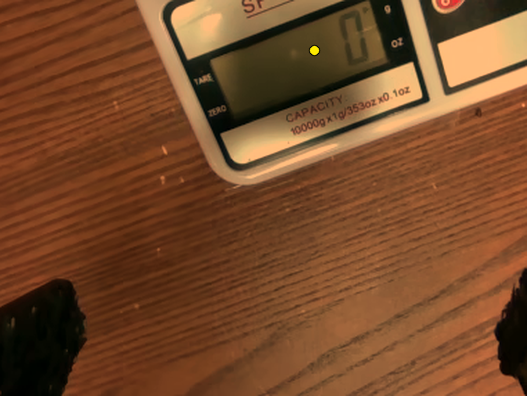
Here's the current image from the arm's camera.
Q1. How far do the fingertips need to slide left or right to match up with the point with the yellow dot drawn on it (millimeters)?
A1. Something like 5 mm right.

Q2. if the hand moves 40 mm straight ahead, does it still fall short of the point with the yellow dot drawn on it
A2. yes

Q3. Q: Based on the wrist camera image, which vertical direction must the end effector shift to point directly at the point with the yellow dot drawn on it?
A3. Go up.

